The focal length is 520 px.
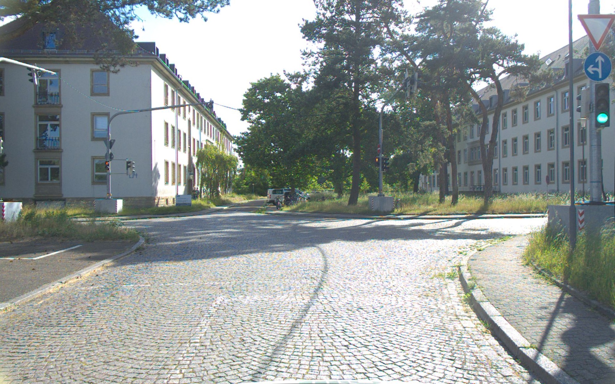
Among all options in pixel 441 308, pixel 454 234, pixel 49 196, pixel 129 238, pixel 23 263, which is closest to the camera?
pixel 441 308

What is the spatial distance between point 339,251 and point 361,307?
20.7 feet

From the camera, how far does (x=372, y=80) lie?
36827 millimetres

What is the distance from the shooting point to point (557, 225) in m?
10.8

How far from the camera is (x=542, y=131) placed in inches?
2293

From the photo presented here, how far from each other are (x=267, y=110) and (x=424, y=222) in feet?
102

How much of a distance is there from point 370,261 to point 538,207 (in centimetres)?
2419

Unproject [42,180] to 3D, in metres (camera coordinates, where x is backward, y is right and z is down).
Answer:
(-44.21, -23.07, -0.69)

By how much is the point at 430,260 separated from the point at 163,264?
5915 millimetres

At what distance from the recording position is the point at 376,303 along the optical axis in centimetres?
724

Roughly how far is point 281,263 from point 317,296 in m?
3.49

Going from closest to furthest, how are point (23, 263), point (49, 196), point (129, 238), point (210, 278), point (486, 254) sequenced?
point (210, 278), point (23, 263), point (486, 254), point (129, 238), point (49, 196)

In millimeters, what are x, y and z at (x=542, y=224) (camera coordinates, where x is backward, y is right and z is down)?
(-11497, 5107, 746)

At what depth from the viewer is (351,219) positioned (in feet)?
87.9

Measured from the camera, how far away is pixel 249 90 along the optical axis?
5320 centimetres

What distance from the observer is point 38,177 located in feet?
139

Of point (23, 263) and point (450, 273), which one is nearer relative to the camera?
point (450, 273)

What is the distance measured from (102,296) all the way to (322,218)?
20.8 m

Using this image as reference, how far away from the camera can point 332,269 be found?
10.0 meters

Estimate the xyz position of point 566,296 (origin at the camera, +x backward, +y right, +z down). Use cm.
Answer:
(-712, 349, 141)

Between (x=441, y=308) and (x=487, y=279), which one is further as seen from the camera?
(x=487, y=279)

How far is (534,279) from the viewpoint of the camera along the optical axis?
8.51 metres

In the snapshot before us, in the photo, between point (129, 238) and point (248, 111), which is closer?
point (129, 238)
